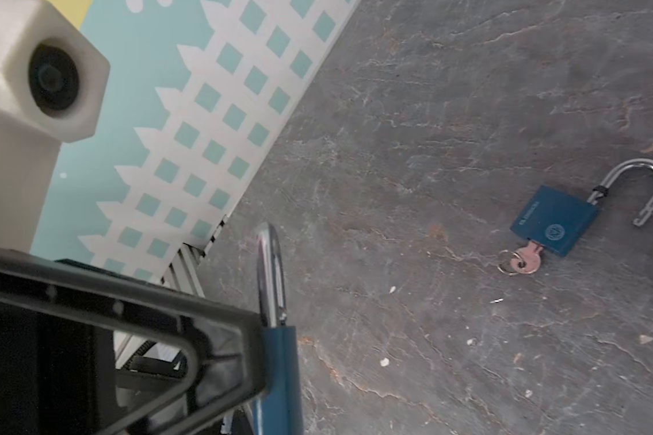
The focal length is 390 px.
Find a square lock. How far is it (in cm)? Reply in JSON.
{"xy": [556, 216], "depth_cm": 25.4}
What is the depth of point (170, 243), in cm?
66.6
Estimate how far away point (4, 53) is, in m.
0.109
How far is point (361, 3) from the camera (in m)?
0.511
